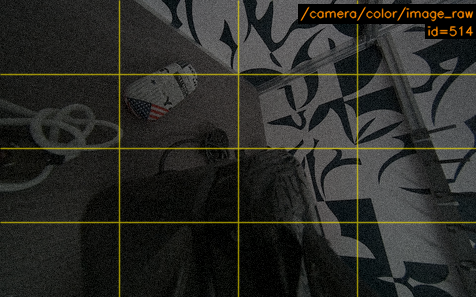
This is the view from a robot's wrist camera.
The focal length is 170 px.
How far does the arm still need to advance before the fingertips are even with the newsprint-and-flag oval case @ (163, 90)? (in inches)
8.8
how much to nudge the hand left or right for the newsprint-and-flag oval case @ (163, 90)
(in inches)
5.2 to the left
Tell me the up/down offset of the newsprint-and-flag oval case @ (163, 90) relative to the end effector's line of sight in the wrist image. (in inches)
1.4 up
